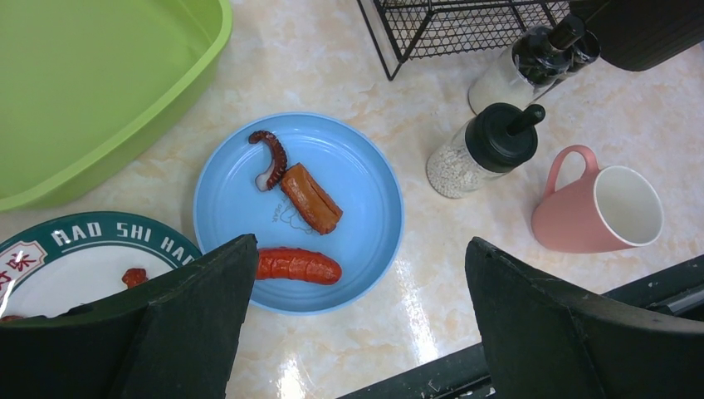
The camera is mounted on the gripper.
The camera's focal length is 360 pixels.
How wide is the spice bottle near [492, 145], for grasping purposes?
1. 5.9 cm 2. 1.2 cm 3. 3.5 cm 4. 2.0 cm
1

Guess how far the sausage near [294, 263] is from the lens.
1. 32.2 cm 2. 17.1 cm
1

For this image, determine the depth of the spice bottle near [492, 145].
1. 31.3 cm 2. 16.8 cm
1

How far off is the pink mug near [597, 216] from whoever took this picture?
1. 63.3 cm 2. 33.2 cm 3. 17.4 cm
2

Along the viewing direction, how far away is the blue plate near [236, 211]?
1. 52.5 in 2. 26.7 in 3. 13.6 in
3

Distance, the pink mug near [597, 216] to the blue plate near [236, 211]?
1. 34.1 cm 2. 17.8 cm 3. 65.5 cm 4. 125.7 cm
1

